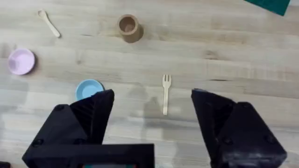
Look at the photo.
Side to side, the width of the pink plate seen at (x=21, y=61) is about 0.083 m.
